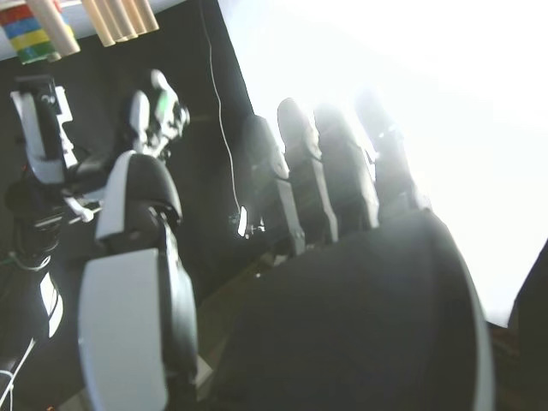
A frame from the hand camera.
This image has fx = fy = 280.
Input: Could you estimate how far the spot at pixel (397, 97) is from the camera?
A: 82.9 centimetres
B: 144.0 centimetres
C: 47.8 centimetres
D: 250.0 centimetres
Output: C: 47.8 centimetres
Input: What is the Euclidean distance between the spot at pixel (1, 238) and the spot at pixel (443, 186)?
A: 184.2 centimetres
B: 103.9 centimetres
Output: B: 103.9 centimetres
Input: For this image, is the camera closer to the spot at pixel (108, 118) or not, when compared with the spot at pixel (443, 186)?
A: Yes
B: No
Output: B: No
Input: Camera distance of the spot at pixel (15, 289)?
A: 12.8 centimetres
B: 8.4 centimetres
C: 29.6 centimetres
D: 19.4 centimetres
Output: C: 29.6 centimetres
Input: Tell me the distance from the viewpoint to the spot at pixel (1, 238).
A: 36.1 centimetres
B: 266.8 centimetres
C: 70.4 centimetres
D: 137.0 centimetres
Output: C: 70.4 centimetres
